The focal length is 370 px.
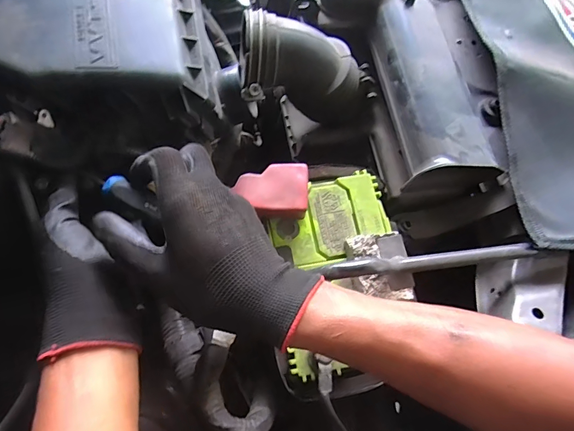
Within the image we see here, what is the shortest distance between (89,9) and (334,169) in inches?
10.55

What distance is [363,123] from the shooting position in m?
0.45

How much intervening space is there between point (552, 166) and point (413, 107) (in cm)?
16.6

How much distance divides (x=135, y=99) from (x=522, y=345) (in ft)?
1.13

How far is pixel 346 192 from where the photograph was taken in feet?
1.29

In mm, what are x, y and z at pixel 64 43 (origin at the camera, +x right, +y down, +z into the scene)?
(-177, -136, 287)

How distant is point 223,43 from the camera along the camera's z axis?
0.45m

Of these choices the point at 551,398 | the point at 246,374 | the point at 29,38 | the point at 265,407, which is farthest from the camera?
the point at 246,374

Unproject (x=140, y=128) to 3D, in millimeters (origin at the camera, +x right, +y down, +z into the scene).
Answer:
(-138, -82, 344)

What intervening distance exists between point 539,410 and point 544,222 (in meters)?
0.21

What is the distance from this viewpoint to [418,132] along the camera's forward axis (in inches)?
15.11

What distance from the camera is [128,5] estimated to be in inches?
12.43

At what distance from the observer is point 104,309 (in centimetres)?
25.3

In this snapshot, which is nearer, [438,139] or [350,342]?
[350,342]

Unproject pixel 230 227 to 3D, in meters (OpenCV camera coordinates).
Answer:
(-0.039, 0.008, 0.253)

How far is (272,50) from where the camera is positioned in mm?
360

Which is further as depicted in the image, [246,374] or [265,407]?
[246,374]

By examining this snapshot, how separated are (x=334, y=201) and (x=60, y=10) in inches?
11.57

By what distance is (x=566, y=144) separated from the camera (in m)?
0.42

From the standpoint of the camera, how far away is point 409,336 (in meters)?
0.25

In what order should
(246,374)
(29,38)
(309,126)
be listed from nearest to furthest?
(29,38)
(246,374)
(309,126)

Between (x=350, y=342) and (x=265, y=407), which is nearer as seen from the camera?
(x=350, y=342)

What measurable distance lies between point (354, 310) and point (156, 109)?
24.0 centimetres
